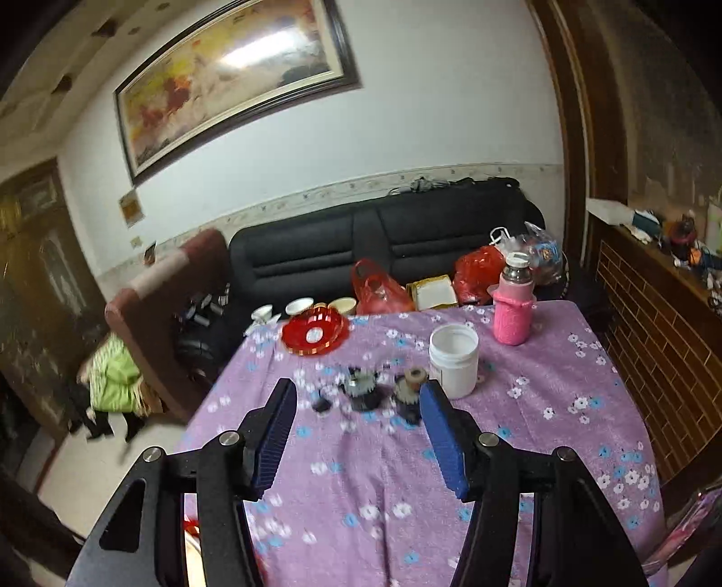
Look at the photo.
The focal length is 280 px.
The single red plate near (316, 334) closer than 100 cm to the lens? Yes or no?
Yes
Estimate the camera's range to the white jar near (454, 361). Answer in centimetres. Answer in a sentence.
The range from the camera to the white jar near (454, 361) is 40.7 cm.
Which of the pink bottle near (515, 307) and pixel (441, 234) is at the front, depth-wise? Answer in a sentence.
The pink bottle near (515, 307) and pixel (441, 234) differ in depth, and the closer of them is the pink bottle near (515, 307).
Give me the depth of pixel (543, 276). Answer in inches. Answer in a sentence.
Pixel (543, 276) appears at a camera distance of 39.8 in.
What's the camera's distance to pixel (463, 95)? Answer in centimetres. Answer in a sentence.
The z-distance from the camera to pixel (463, 95) is 112.6 cm.
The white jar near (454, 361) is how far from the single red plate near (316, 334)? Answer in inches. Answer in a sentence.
The direct distance between the single red plate near (316, 334) and the white jar near (454, 361) works out to 15.2 in.
